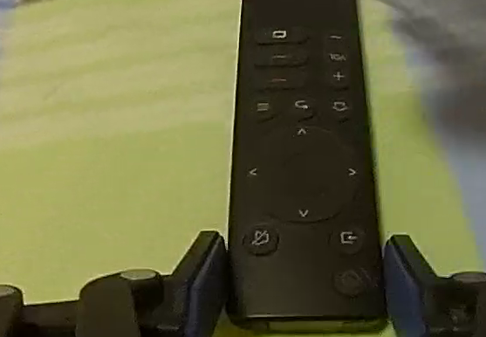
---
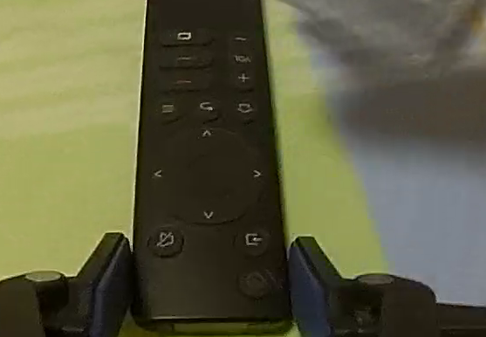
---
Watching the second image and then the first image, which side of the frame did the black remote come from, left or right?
left
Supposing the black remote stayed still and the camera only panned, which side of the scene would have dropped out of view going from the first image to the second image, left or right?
left
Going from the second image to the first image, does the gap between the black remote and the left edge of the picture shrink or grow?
grow
